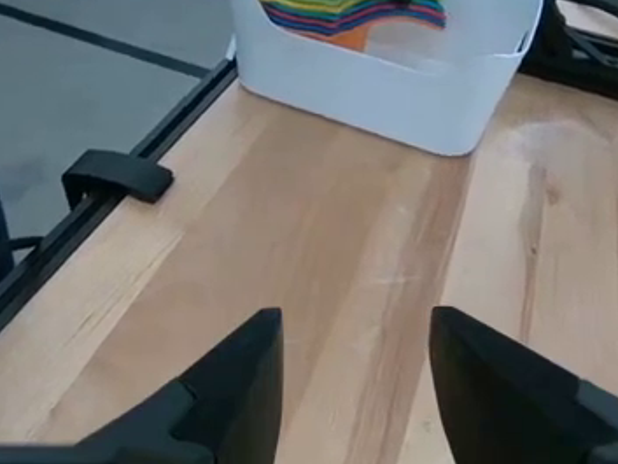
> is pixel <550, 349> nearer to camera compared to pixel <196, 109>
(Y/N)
Y.
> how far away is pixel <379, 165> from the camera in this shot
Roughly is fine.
Approx. 14 inches.
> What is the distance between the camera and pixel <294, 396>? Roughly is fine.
Approx. 10 inches.
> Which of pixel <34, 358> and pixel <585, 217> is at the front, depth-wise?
Pixel <34, 358>.
